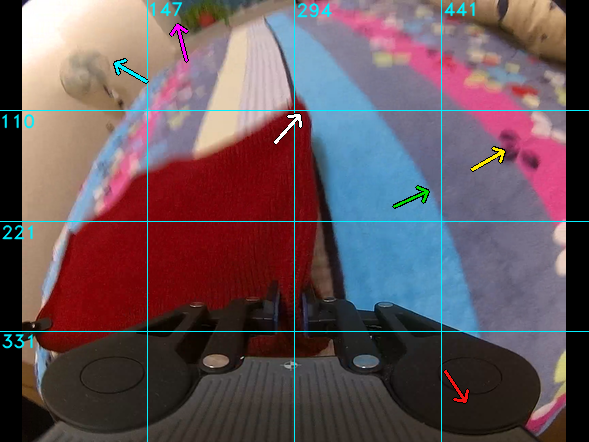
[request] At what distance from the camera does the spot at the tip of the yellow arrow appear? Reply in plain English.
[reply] 210 millimetres, roughly.
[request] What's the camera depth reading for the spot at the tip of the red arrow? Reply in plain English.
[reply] 36 millimetres, roughly.
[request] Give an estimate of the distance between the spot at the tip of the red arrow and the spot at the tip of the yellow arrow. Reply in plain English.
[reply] My estimate is 298 millimetres.
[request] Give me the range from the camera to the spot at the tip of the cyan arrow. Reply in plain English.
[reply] The spot at the tip of the cyan arrow sits about 1388 millimetres away.
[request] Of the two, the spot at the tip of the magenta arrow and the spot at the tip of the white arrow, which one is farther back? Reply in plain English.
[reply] The farther one is the spot at the tip of the magenta arrow.
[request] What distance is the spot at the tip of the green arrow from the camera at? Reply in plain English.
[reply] Its depth is about 223 millimetres.
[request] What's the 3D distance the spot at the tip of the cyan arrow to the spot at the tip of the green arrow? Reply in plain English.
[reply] 2380 millimetres
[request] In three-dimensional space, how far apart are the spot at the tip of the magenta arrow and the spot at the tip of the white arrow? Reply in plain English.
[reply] They're about 2402 millimetres apart.
